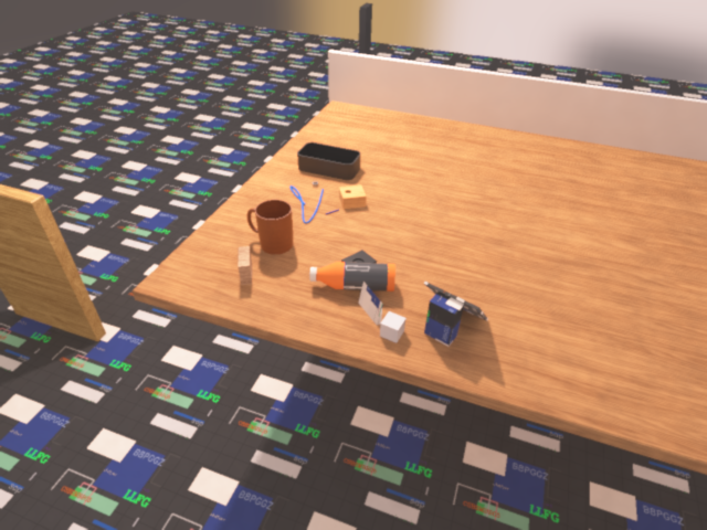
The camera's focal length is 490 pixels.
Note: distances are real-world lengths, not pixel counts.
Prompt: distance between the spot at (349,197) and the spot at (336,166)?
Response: about 156 millimeters

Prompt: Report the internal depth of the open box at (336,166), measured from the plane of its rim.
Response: about 47 millimeters

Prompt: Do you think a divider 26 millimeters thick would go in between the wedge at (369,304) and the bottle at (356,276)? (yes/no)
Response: no

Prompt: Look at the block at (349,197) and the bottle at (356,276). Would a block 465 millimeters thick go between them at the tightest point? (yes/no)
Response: no

